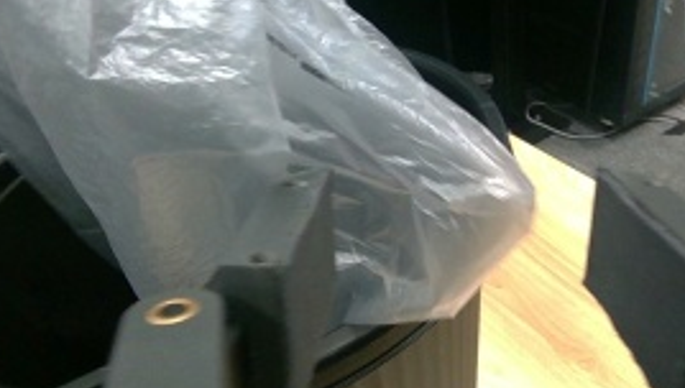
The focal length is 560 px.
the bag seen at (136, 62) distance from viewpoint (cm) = 13
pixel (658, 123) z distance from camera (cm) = 172
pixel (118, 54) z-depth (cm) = 14
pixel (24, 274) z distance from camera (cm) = 29
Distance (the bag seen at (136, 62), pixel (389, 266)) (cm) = 8
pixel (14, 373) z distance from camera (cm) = 26
